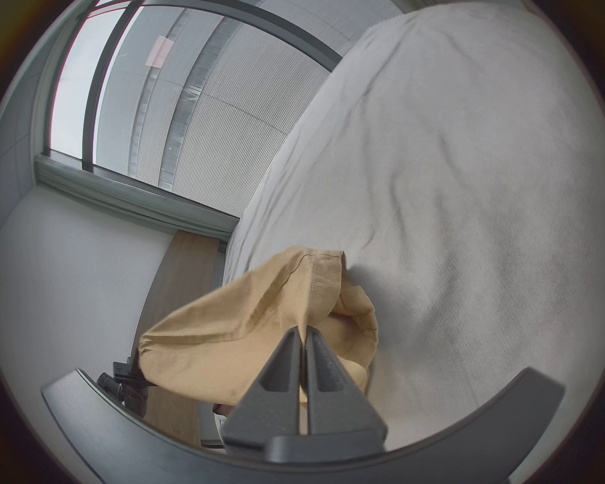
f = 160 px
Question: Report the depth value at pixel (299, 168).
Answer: Looks like 50.7 cm.

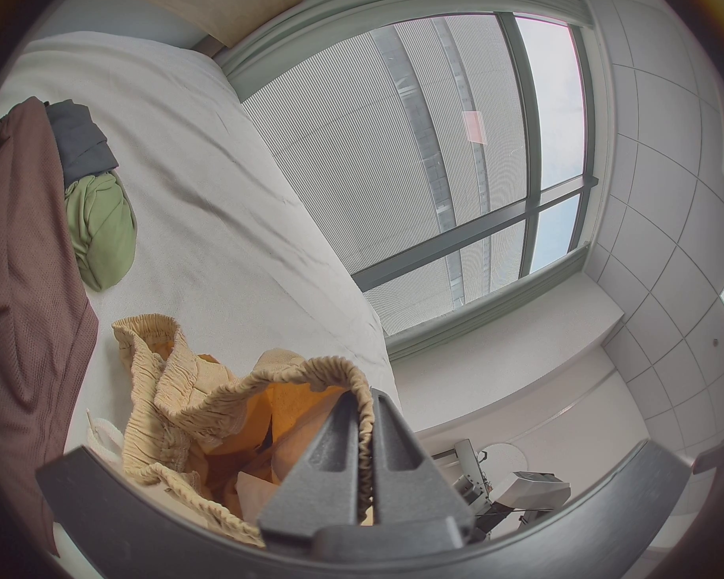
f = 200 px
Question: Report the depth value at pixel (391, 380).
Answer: Looks like 121.6 cm.

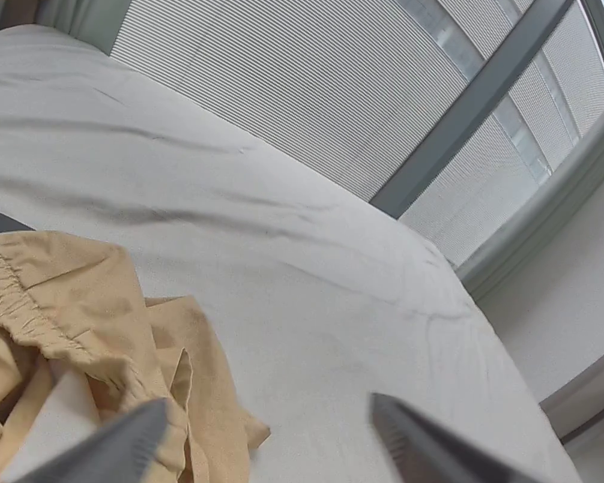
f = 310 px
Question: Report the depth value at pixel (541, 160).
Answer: Looks like 153.4 cm.

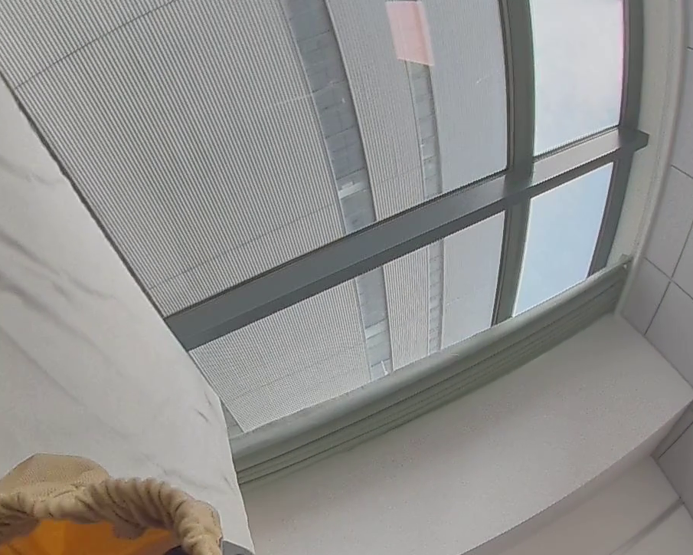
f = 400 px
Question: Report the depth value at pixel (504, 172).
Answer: Looks like 186.9 cm.

